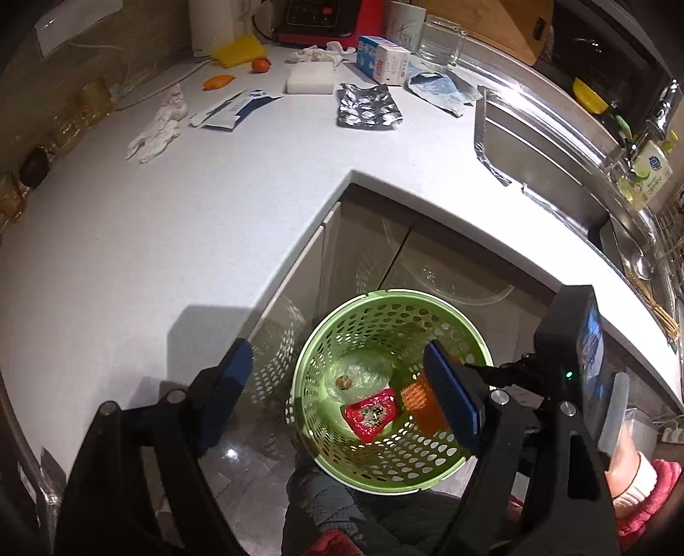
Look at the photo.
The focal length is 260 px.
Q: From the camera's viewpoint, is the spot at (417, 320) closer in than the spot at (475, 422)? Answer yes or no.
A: no
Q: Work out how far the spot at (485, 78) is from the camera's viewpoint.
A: 43.9 cm
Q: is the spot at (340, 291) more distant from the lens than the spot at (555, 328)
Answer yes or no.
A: yes
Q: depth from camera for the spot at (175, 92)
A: 22.3 cm
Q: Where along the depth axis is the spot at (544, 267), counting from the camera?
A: 19.2 cm
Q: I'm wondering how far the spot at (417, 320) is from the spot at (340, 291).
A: 14.1 cm
